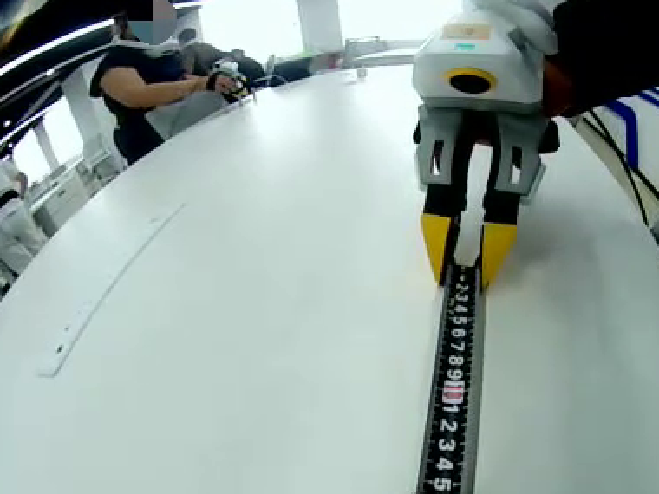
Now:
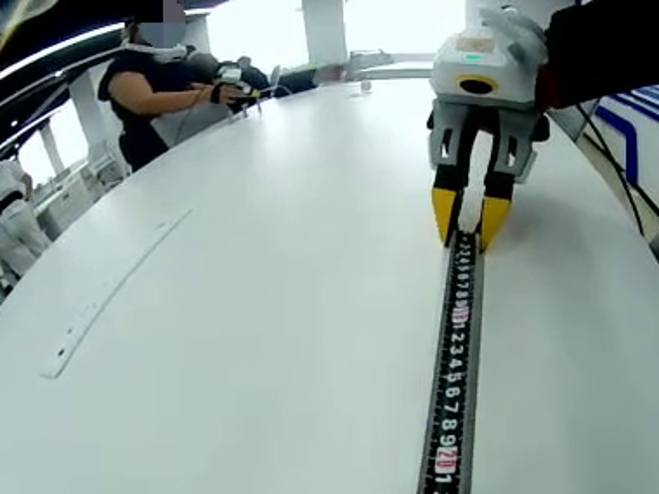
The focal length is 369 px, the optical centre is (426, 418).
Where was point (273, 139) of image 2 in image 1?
[267, 130]
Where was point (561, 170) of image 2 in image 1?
[560, 156]
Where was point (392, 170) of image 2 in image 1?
[388, 159]
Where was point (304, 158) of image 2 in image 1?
[299, 149]
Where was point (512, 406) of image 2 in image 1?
[511, 399]
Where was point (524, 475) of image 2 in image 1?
[524, 470]
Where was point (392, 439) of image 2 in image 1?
[390, 435]
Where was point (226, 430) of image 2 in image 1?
[223, 429]
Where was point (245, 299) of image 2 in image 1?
[240, 294]
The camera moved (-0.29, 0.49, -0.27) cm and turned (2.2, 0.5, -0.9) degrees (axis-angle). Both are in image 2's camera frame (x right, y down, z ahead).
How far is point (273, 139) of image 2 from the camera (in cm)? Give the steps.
Same point in image 1: (267, 130)
Lens distortion: too large to triangulate
Estimated depth ≈ 57.1 cm
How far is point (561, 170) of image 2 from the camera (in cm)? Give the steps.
Same point in image 1: (560, 156)
Lens distortion: too large to triangulate
Estimated depth ≈ 42.4 cm
